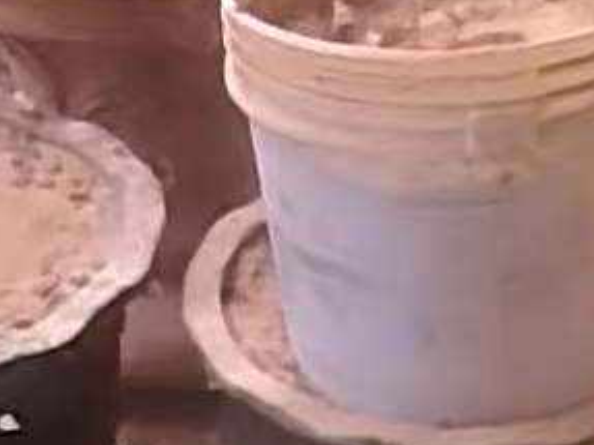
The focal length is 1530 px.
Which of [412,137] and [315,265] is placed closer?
[412,137]

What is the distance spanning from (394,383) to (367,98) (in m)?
0.180

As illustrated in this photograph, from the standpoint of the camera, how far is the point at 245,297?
3.252 ft

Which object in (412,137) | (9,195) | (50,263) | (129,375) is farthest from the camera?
(129,375)

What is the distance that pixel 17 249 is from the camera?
3.166 feet

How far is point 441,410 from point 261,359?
129 mm

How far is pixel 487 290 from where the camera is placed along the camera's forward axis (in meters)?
0.792

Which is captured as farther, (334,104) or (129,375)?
(129,375)

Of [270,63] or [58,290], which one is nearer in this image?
[270,63]

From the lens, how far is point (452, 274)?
0.791 m

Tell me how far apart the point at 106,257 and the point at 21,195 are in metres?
0.125

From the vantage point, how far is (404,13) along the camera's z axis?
93.0 cm

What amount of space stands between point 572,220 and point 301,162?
0.146m

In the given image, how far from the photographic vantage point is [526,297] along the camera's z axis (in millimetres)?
800

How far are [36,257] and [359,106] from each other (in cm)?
28.6

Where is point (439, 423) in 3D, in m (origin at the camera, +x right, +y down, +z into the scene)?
(0.078, 0.110, 0.831)

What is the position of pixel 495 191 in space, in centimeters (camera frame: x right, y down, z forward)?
(9.9, -1.6, 76.2)

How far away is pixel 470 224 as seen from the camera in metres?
0.774

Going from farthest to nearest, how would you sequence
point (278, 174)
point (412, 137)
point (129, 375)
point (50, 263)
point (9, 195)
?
point (129, 375) → point (9, 195) → point (50, 263) → point (278, 174) → point (412, 137)

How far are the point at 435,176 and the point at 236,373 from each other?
0.198 meters

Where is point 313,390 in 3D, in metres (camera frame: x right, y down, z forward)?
(0.010, 0.096, 0.876)

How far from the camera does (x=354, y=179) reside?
0.787 metres

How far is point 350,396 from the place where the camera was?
86.5 cm
